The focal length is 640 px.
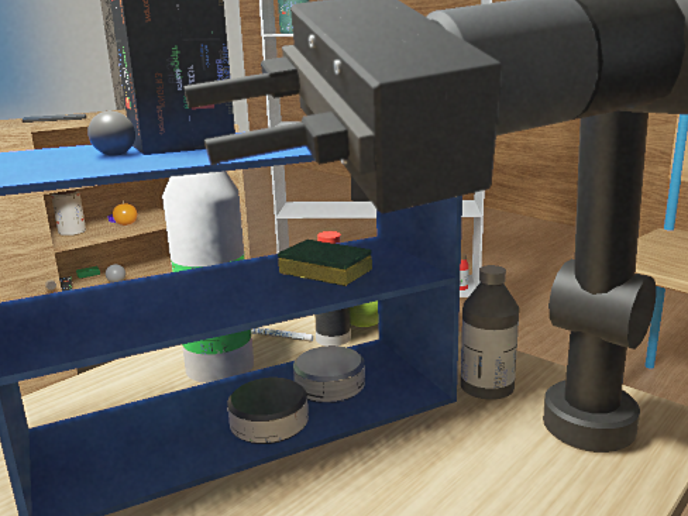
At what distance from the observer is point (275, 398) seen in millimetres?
683

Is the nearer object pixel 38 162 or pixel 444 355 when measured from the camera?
pixel 38 162

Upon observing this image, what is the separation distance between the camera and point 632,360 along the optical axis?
6.703 ft

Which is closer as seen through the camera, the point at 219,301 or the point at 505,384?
the point at 219,301

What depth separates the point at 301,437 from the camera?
0.67m

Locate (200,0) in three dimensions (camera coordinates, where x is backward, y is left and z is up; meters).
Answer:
(-0.572, 0.127, 0.229)

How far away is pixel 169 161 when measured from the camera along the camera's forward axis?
0.56 meters

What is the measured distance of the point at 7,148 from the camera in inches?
63.11

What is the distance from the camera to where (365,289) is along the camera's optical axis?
660 mm

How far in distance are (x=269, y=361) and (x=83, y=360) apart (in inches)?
13.32

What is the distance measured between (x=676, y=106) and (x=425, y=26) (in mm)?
137

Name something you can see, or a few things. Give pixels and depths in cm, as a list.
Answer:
- bottle (489, 337): 71.3 cm
- box (169, 52): 57.3 cm
- can (268, 410): 66.0 cm
- sponge (326, 261): 67.4 cm

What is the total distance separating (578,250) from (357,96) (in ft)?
1.44

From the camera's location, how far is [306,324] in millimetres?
954

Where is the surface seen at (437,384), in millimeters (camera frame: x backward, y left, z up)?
(-757, -113, -151)

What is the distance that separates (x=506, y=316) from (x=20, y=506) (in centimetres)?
50.3

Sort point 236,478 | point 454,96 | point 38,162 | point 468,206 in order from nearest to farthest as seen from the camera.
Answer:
point 454,96, point 38,162, point 236,478, point 468,206

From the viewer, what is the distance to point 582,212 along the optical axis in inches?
22.96
